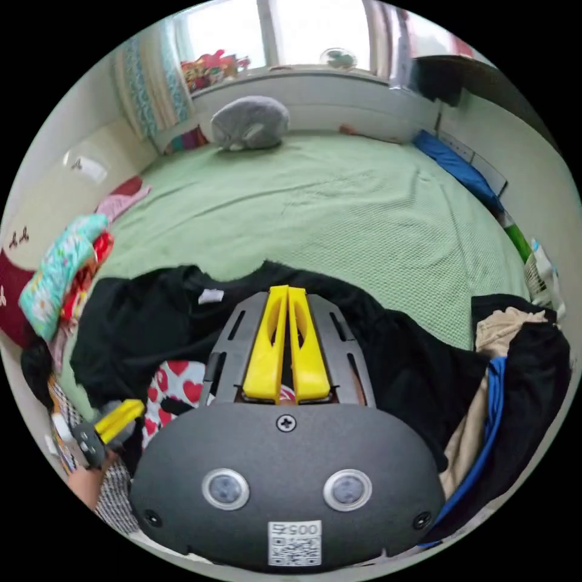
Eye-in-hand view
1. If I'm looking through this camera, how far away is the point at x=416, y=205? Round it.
0.34 m
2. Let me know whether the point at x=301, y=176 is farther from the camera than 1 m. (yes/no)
no
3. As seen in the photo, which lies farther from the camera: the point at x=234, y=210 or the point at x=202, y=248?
the point at x=234, y=210
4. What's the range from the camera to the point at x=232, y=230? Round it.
0.34 m
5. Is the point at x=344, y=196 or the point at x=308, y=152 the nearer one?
the point at x=344, y=196
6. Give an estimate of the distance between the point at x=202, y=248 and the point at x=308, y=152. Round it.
0.60 m
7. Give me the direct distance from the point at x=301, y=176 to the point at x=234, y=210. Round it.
0.24 m
